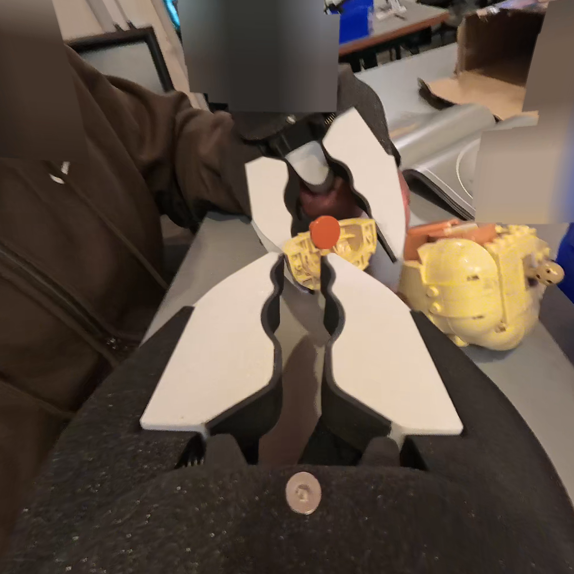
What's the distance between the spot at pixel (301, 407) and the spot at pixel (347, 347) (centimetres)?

approx 11.4 cm

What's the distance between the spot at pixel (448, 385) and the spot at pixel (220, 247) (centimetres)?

approx 29.2 cm

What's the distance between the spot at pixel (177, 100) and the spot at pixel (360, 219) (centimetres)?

approx 35.2 cm

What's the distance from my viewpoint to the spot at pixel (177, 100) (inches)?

Close to 15.2 in.

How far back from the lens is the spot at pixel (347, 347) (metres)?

Close to 0.082 m.

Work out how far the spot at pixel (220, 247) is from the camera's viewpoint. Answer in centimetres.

It's about 33.5 cm away.

